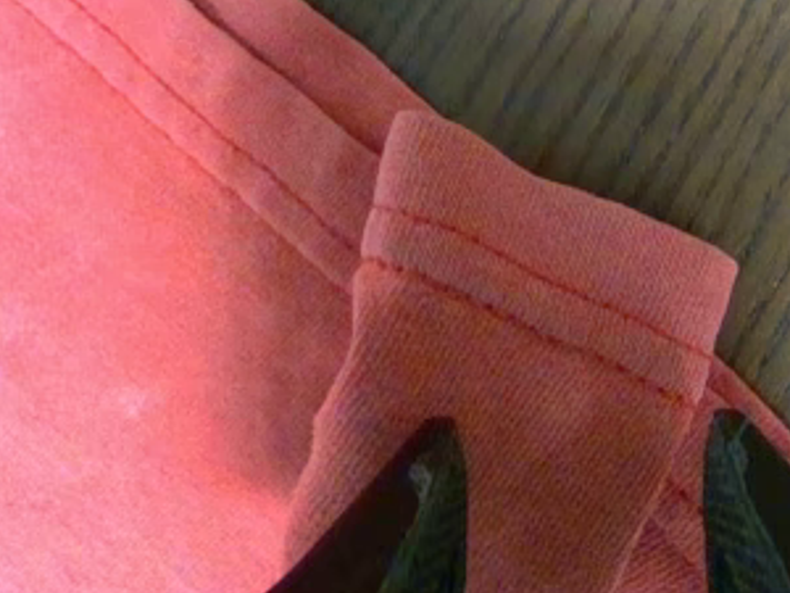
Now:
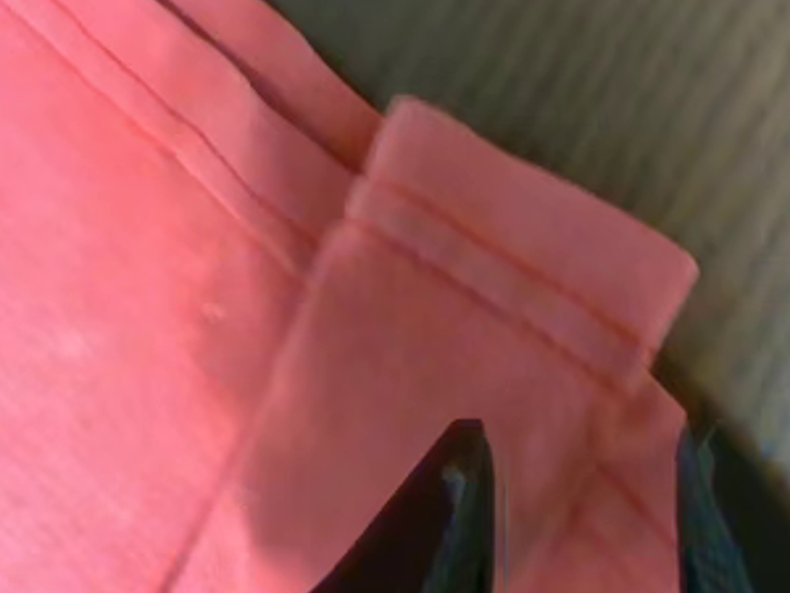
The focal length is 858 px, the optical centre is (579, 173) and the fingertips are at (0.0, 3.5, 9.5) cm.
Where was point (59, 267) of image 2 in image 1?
[116, 317]
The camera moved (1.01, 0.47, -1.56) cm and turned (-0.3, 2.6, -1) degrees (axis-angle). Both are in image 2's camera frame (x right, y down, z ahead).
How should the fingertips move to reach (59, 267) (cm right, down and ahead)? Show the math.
In image 1: (116, 317)
Lens distortion: small
Without the rotation = (116, 317) rotated by (0.3, -2.6, 1) degrees = (62, 307)
Disparity in y = 307 - 267 = 40 px
Pixels from centre = 307 - 173 = 134 px
Depth = (focal length · move down - pixels from centre · move ahead) / disparity = (858 · 0.47 - 134 · (-1.56)) / 40 = (403.26 - (-209.04)) / 40 = 612.3 / 40 = 15.3 cm
Right of the camera = (x - centre x) · depth / focal length = (59 - 579) · 15.3 / 858 = -9.3 cm
Down from the camera = (y - centre y) · depth / focal length = (267 - 173) · 15.3 / 858 = 1.7 cm
Offset = (right, down, depth) - fingertips = (-9.3, 1.7, 15.3) - (0.0, 3.5, 9.5) = (-9.3, -1.8, 5.8) cm
If I closed now, would that point be between the fingertips? no
